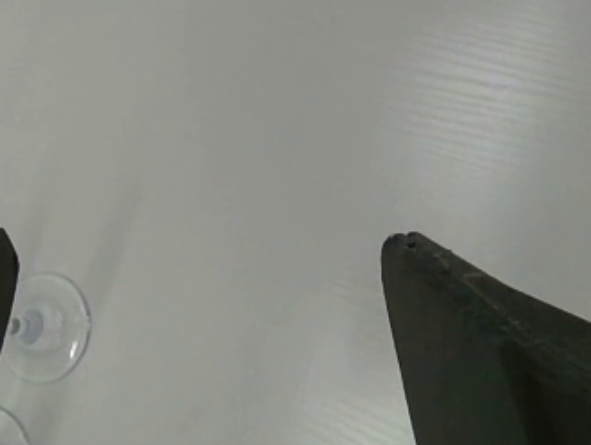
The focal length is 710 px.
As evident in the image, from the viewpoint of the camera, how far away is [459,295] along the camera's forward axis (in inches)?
4.42

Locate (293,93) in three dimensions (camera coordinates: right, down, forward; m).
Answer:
(-0.002, -0.079, 0.428)

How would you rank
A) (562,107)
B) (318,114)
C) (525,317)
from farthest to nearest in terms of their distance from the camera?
(318,114) → (562,107) → (525,317)

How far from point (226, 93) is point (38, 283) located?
0.173 meters

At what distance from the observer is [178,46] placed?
45.3cm

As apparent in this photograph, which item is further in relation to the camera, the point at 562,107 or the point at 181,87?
the point at 181,87

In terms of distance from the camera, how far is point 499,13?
405 mm

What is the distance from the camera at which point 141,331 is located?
1.413 ft

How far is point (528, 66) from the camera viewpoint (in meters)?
0.397

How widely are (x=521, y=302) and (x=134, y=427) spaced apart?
0.358 metres

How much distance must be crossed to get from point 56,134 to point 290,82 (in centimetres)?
16.5

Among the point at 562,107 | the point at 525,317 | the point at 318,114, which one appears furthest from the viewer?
the point at 318,114

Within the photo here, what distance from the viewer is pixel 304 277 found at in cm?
41.1

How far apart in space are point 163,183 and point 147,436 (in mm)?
152

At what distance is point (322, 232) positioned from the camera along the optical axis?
41.2 cm

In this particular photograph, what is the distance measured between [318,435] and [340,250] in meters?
0.101

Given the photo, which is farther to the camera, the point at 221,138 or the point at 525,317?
the point at 221,138

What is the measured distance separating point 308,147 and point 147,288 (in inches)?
5.15

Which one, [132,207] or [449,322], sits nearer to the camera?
[449,322]

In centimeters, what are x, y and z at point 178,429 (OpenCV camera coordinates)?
(-6.9, 12.0, 41.7)

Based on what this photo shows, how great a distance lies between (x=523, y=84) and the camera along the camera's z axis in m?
0.397

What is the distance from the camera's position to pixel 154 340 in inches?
16.85

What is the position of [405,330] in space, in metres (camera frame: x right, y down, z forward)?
(0.020, 0.020, 0.136)
